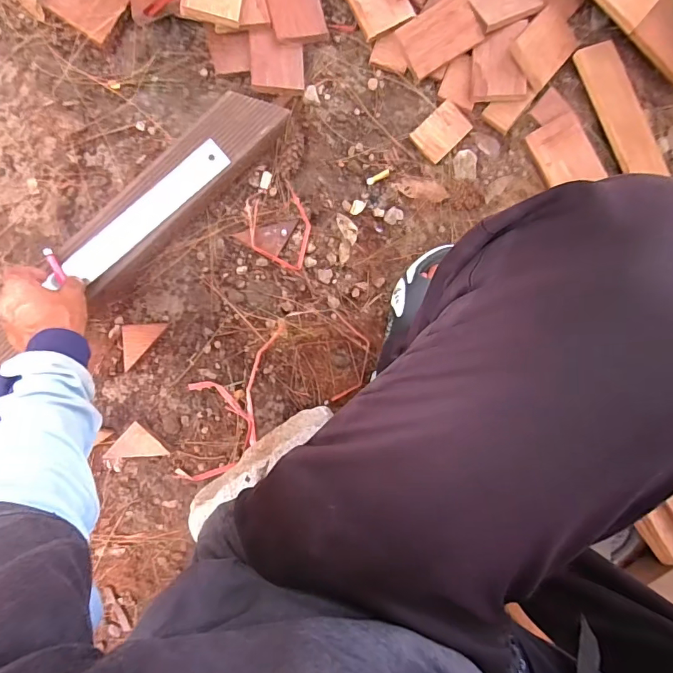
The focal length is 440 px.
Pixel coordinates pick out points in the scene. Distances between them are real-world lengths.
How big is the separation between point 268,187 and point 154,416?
0.333 m

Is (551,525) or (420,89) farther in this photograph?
(420,89)

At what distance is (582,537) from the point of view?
0.205 metres

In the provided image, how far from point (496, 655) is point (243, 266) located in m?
0.476

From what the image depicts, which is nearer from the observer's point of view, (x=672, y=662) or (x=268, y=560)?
(x=268, y=560)

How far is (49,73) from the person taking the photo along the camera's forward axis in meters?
0.549

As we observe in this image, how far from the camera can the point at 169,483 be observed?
0.578 meters

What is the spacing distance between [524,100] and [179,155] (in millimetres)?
434

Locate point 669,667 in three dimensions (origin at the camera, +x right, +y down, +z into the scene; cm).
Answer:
(26.8, 26.6, 35.8)

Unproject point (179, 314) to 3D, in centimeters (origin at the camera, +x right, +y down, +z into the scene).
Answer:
(-20.3, -2.8, 57.3)

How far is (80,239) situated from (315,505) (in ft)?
1.477

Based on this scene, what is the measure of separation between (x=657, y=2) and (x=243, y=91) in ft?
1.721

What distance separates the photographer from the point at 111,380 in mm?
581

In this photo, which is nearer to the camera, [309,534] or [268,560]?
[309,534]

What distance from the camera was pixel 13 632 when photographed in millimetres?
148

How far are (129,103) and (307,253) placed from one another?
291 millimetres

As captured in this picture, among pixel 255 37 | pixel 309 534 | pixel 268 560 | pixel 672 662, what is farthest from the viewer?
pixel 255 37

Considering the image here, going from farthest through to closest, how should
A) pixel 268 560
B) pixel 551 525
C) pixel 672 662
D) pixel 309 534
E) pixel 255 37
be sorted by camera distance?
1. pixel 255 37
2. pixel 672 662
3. pixel 268 560
4. pixel 309 534
5. pixel 551 525

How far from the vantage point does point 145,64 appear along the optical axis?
1.821 ft

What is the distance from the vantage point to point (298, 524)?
0.268 metres

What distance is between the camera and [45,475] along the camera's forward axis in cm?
30.3

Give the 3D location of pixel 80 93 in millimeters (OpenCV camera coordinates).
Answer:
(-317, -302, 552)

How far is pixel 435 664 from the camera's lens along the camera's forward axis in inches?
10.21
